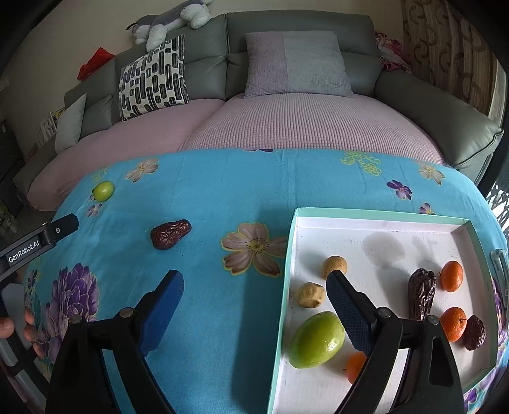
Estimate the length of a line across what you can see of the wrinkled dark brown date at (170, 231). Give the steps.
Real size ≈ 2.9 cm
Opposite edges: (167, 222), (175, 244)
Apparent size = sqrt((175 - 167)^2 + (244 - 222)^2) = 23 px
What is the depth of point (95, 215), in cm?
29.3
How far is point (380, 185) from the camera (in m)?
0.256
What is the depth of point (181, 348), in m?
0.148
